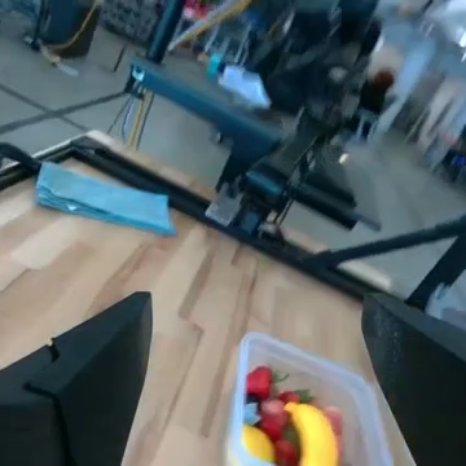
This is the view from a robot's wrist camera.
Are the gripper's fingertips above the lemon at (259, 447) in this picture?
Yes.
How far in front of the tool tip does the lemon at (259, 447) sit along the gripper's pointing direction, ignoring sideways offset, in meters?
0.207 meters from the fingertips.
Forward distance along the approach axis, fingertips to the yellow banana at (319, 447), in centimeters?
That'd be 20.6 centimeters.
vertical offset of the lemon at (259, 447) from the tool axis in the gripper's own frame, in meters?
The up/down move of the end effector in its own frame that lines it up with the lemon at (259, 447) is 0.266 meters down.
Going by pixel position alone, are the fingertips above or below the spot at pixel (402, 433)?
The fingertips appear above the spot at pixel (402, 433) in the image.
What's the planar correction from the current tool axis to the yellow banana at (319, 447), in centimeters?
The in-plane displacement from the gripper axis to the yellow banana at (319, 447) amounts to 8.2 centimeters to the right and 26.6 centimeters down.
